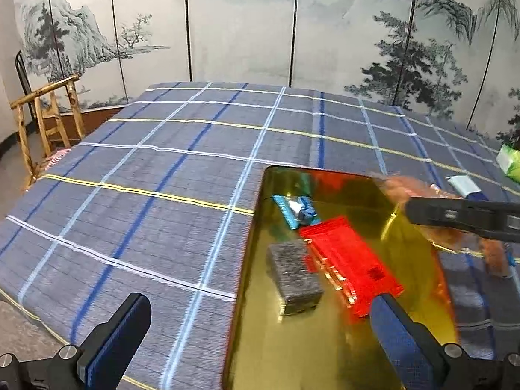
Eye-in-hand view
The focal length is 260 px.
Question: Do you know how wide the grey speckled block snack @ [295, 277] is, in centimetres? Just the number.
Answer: 3.7

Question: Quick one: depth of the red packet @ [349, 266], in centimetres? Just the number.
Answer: 23.8

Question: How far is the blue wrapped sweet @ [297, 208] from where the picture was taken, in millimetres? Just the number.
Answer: 280

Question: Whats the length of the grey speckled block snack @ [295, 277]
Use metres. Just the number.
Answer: 0.067

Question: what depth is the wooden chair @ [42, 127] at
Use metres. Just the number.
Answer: 0.907

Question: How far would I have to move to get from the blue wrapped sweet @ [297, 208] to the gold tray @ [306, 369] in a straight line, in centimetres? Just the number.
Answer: 16.3

